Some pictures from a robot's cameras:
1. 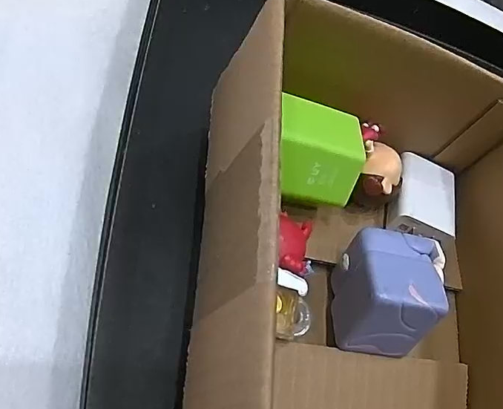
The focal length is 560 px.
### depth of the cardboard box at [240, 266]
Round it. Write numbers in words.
Eighteen centimetres

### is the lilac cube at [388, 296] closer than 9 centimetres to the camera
Nope

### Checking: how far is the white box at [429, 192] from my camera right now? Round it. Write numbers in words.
Twenty-nine centimetres

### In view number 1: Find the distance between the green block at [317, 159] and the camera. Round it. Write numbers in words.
Twenty-four centimetres

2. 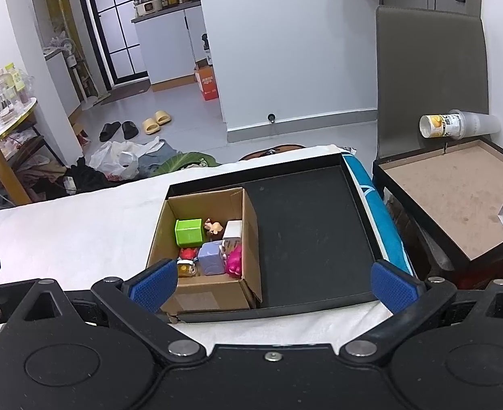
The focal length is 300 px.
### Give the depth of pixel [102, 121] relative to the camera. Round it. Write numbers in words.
Two hundred forty-four centimetres

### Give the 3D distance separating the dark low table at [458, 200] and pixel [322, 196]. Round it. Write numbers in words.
Thirty-two centimetres

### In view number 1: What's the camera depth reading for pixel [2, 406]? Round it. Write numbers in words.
Nineteen centimetres

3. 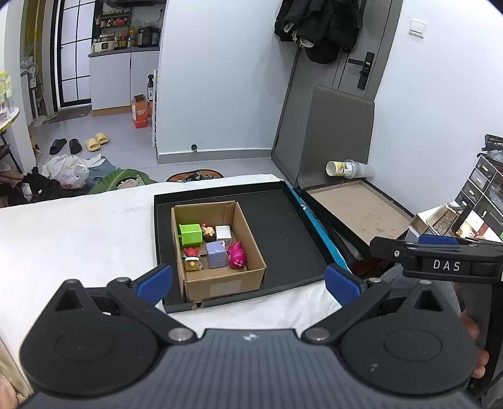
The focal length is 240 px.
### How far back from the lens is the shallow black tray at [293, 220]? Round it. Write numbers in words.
Sixty-nine centimetres

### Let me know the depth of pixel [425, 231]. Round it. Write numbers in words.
Forty centimetres

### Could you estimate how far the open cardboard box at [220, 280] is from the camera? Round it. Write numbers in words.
Forty centimetres

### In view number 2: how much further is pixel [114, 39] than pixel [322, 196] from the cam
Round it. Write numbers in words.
Two hundred seventeen centimetres

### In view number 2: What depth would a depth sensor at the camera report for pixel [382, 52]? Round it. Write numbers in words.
Sixty-five centimetres

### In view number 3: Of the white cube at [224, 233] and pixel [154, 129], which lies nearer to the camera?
The white cube at [224, 233]

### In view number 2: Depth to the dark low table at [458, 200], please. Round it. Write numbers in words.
Fifty-six centimetres

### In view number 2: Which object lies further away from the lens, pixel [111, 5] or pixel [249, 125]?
Pixel [111, 5]

